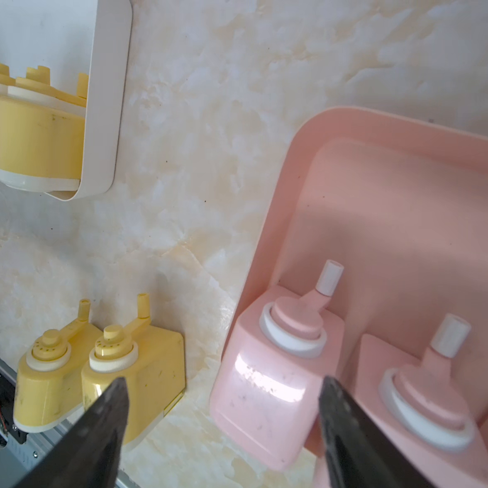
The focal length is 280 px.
In your own frame, how far and which ways do you need to move to touch the pink tray @ (438, 193), in cm? No need to be exact. -> right 12; up 4; forward 9
